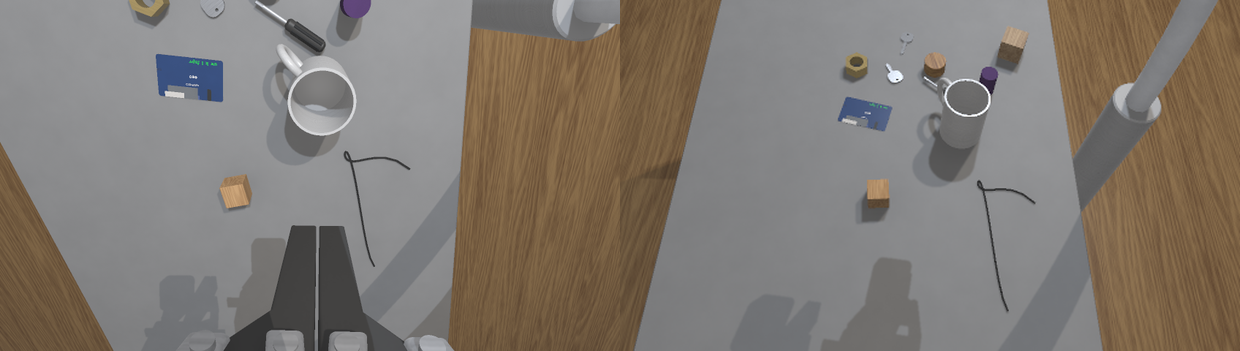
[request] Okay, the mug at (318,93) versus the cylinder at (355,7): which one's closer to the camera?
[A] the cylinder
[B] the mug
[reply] A
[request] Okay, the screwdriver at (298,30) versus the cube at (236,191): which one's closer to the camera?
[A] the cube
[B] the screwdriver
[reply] B
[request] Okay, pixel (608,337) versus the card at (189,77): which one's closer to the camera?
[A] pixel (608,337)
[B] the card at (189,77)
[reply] B
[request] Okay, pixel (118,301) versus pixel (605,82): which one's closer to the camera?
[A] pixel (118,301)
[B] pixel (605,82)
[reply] A
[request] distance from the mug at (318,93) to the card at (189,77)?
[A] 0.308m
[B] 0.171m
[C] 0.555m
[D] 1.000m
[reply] B
